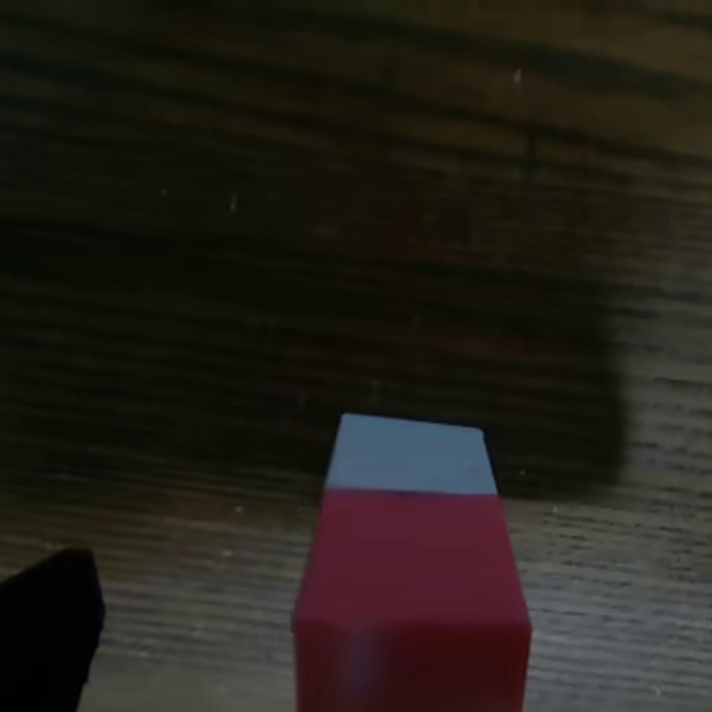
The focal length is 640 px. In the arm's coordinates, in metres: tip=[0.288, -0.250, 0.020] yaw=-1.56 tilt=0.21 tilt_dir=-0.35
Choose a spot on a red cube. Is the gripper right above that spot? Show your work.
Red cube: at (410, 582)
Spot straight below the gripper: (398, 506)
Offset right in the image ≈ 0.000 m
Offset up in the image ≈ 0.017 m (as if seen from straight overhead; perspective puts the point's pixel below the landing spot)
Image right, in the arm's axes = (cos(yaw), sin(yaw)) = (cos(-1.56), sin(-1.56)) = (0.011, -1.000)
Image up, in the arm's axes = (-sin(yaw), cos(yaw)) = (1.000, 0.011)
Move = offset right × image right + offset up × image up = 0.000 × (0.011, -1.000) + 0.017 × (1.000, 0.011) = (0.017, 0.000) m
New position = tip + move = (0.288, -0.250) + (0.017, 0.000) = (0.305, -0.250) m
Length of the move = √(0.017² + 0.000²) = 0.017 m
Lined up (within 0.02 m)? 0.017 < 0.02, so yes
